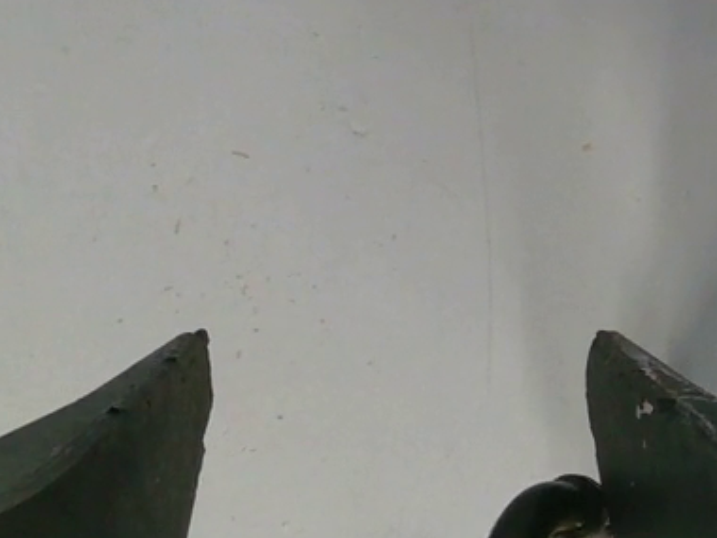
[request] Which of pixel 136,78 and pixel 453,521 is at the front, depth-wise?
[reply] pixel 136,78
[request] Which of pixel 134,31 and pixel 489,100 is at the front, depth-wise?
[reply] pixel 134,31
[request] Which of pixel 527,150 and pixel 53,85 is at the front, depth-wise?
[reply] pixel 53,85
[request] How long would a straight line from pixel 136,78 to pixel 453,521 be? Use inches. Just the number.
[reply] 11.2
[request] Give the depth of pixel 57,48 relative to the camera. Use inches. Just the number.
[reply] 11.0
